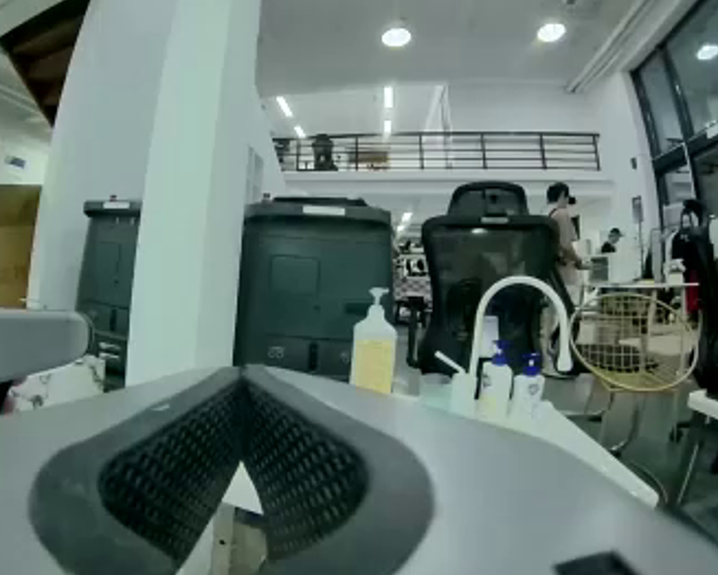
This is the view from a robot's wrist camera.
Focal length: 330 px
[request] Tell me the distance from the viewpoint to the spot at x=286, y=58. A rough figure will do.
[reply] 4.9 m or so.
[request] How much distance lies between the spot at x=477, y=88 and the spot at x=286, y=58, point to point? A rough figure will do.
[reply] Best guess: 3.6 m.
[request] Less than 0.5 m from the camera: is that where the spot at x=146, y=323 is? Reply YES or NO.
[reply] NO
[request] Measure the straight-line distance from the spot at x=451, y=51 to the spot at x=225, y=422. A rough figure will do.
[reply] The distance is about 6.6 m.
